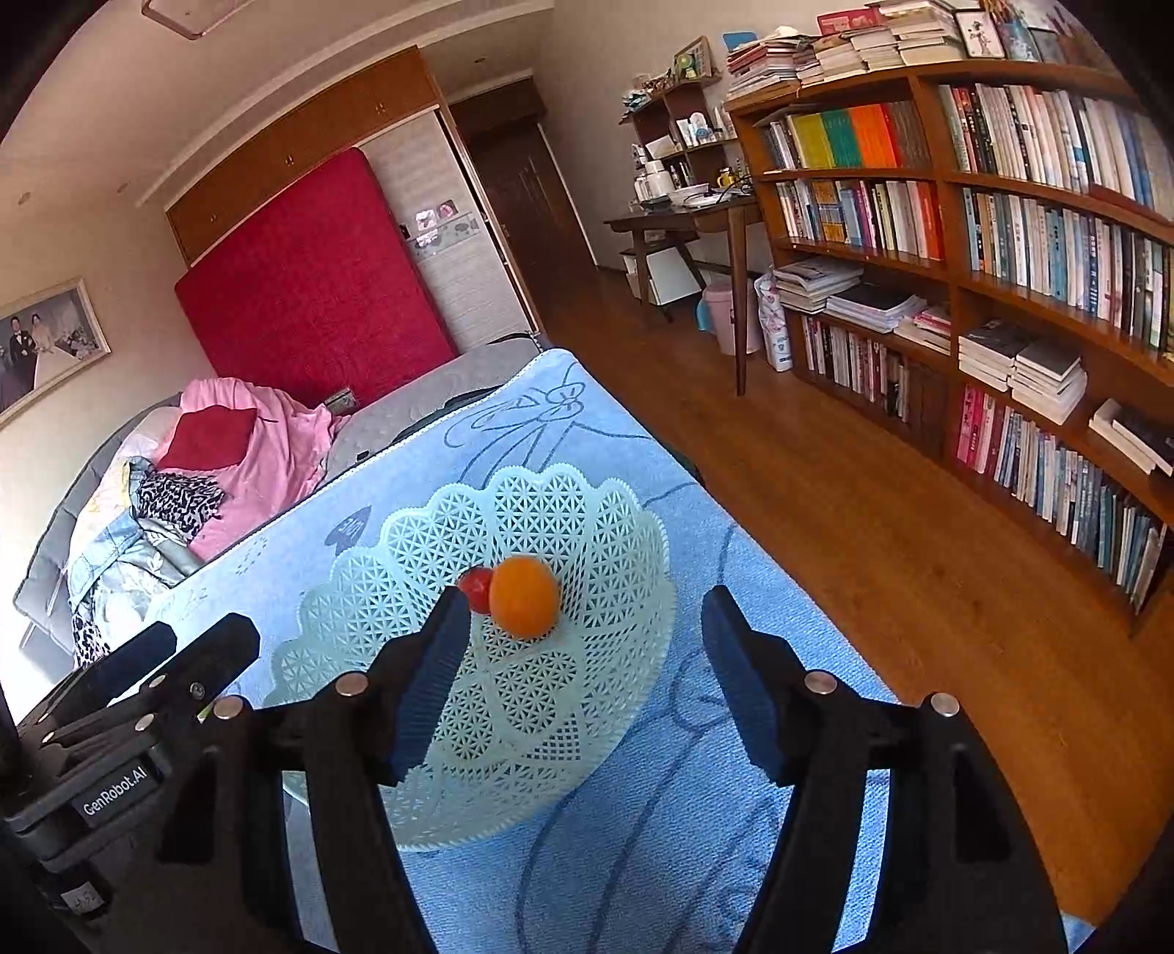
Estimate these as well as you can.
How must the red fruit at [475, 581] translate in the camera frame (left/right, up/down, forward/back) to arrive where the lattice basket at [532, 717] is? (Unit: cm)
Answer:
Right 3.7 cm, down 5.3 cm and back 5.6 cm
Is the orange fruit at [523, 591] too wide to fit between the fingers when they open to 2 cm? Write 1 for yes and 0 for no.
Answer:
1
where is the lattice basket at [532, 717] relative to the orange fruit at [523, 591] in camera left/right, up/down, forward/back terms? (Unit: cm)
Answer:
Right 0.6 cm, down 5.5 cm and back 2.9 cm
